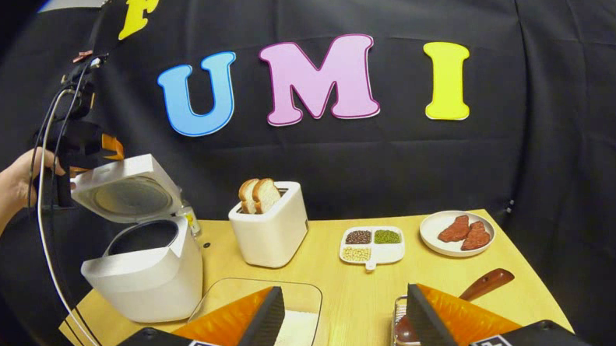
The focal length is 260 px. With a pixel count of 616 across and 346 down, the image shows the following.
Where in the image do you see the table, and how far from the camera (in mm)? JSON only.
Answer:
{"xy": [372, 330], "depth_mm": 325}

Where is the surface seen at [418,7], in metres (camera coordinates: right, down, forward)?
(0.352, -0.666, 0.617)

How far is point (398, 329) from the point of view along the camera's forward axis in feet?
0.813

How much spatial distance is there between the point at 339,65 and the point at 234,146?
441 millimetres

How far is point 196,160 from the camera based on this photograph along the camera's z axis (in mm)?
820

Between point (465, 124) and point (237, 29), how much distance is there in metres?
0.851

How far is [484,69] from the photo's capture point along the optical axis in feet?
2.121

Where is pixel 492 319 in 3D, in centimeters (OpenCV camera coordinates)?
(8.0, 7.5, 6.9)

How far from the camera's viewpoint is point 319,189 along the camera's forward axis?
2.688 ft

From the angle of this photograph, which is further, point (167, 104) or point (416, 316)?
point (167, 104)

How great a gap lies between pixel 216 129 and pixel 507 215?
1201mm

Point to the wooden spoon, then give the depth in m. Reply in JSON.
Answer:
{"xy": [477, 285], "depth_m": 0.198}

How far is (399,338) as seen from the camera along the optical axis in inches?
9.09

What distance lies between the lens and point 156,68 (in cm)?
72.4

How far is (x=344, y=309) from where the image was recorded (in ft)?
1.277

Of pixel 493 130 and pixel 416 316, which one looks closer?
pixel 416 316

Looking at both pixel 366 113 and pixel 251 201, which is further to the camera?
pixel 366 113

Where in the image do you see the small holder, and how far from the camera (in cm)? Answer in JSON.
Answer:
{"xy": [405, 339], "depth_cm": 22.7}

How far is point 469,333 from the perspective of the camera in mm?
65

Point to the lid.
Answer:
(127, 193)

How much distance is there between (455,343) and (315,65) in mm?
786

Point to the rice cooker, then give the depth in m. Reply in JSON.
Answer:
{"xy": [146, 275], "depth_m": 0.306}
